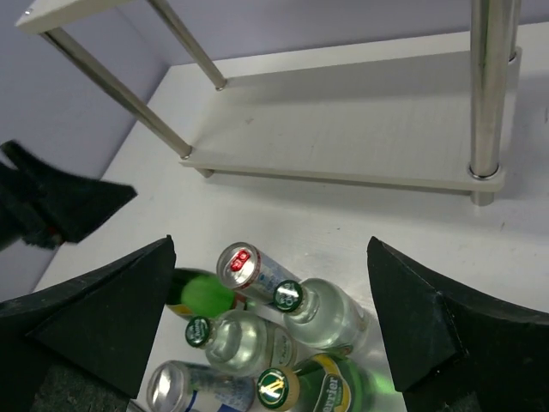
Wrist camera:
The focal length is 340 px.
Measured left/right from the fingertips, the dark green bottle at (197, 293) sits 4 inches to the left.
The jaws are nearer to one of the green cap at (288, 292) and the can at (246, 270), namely the green cap.
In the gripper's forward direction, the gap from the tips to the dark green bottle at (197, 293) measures 4 inches.
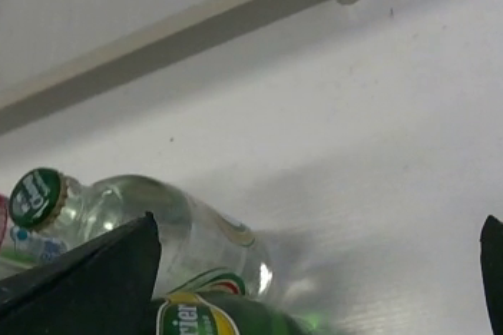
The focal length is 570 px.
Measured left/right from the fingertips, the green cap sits 5 inches to the left.
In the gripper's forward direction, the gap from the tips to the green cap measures 2 inches.
